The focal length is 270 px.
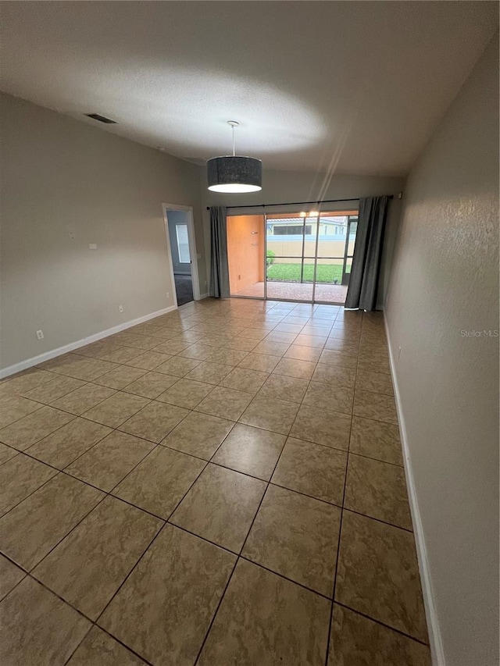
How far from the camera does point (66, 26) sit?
1594mm

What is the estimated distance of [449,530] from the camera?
41.7 inches

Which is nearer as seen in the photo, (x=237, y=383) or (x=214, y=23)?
(x=214, y=23)

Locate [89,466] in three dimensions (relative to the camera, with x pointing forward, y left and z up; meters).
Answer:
(1.88, 1.14, -0.95)

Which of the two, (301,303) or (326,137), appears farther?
(301,303)

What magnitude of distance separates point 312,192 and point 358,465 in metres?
5.13

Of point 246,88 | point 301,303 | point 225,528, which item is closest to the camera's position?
point 225,528

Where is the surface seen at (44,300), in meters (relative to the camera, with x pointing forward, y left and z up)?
(3.39, 2.63, 0.41)

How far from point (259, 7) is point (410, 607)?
2759 mm

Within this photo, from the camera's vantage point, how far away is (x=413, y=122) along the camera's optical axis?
7.36ft

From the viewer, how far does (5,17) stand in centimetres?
157

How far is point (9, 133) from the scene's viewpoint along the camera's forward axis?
9.31 ft

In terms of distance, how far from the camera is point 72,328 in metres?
3.77

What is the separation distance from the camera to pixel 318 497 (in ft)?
5.38

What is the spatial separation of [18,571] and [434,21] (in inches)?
125

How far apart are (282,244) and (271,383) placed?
20.3 feet

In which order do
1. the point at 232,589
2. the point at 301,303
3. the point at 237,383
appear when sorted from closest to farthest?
the point at 232,589 < the point at 237,383 < the point at 301,303

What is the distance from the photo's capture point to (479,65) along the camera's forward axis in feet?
4.43

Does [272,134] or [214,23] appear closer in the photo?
[214,23]

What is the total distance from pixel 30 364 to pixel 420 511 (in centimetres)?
417

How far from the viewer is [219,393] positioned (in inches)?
107

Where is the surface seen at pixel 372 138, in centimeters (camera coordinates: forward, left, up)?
(278, -128, 204)

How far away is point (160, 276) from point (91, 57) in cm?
350
